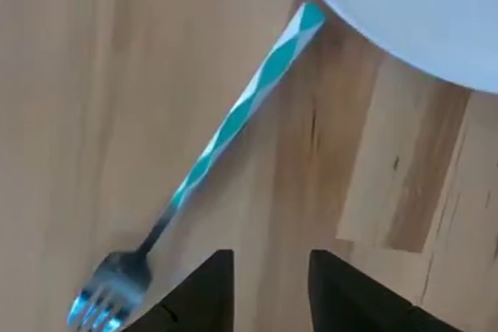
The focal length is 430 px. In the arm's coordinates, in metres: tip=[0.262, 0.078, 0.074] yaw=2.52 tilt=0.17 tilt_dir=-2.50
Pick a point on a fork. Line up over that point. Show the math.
Fork: at (197, 180)
Going straight down, the gripper lands at: (252, 202)
Error right in the picture ≈ -0.025 m
Error up in the picture ≈ 0.012 m
Picture right, in the arm's axes = (cos(yaw), sin(yaw)) = (cos(2.52), sin(2.52)) = (-0.813, 0.582)
Picture up, in the arm's axes = (-sin(yaw), cos(yaw)) = (-0.582, -0.813)
Move = error right * picture right + error up * picture up = -0.025 * (-0.813, 0.582) + 0.012 * (-0.582, -0.813) = (0.013, -0.024) m
Goal = tip + move = (0.262, 0.078) + (0.013, -0.024) = (0.275, 0.054) m
Distance to move = sqrt(0.013^2 + (-0.024)^2) = 0.027 m
Lined up already (within 0.02 m)? 0.027 >= 0.02, so no
